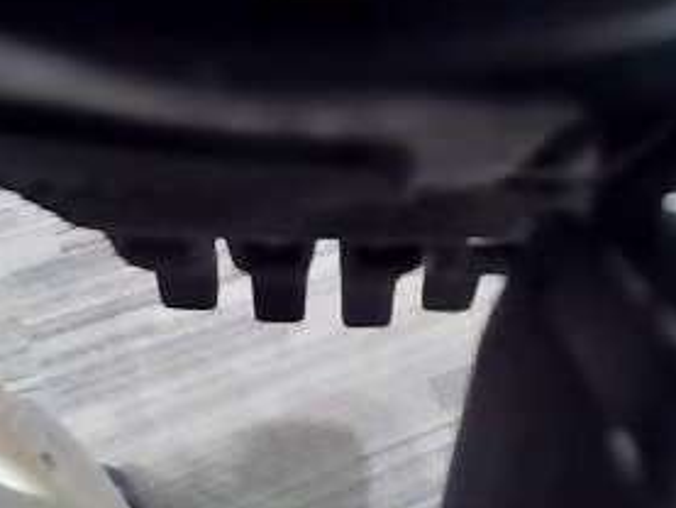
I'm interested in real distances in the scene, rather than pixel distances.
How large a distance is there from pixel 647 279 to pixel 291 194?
31mm

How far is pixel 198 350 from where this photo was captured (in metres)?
0.58

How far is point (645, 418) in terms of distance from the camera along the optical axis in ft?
0.16

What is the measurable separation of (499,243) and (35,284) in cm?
56.4

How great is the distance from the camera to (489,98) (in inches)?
2.01

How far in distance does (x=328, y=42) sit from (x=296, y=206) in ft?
0.07

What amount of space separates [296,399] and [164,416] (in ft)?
0.34

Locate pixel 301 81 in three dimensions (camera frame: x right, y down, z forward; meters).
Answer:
(-0.002, -0.012, 0.051)

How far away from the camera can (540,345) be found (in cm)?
5.7

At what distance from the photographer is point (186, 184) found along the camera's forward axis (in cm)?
6.5

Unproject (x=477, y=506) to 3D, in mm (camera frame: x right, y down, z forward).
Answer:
(12, 23, 62)

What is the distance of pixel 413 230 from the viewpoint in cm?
7.4

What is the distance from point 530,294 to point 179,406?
1.752 ft

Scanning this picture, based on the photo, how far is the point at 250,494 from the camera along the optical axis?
54.4cm

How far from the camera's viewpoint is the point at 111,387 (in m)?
0.56

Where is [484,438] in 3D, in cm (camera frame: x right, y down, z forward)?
(1.3, 1.7, 6.4)

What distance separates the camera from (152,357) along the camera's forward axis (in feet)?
1.88
